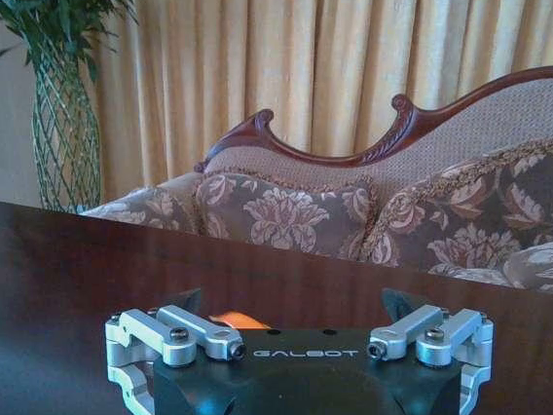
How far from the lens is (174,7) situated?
2189 millimetres

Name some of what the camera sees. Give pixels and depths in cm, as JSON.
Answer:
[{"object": "orange scrap", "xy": [238, 319], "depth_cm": 29.4}]

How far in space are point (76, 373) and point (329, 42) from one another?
2035 millimetres

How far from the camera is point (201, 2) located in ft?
6.991

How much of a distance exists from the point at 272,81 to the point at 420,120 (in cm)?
96.6

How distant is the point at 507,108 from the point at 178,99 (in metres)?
1.770

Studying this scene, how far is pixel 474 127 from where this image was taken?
1360 millimetres

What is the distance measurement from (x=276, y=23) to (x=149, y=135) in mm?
1059

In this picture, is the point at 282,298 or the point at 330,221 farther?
the point at 330,221

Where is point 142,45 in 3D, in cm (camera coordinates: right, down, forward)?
(-81.7, -99.1, 231.0)

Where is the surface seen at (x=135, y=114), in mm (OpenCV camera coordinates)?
(-911, -604, 2458)

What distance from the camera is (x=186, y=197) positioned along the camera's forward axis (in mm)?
1526

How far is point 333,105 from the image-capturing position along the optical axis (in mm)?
2074

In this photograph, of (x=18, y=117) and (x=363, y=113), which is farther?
(x=18, y=117)

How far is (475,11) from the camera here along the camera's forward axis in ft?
5.739

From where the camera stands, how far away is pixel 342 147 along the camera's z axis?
2.109 metres

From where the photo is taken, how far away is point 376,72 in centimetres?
195.4

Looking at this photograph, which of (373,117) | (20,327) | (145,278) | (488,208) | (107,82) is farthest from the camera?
(107,82)
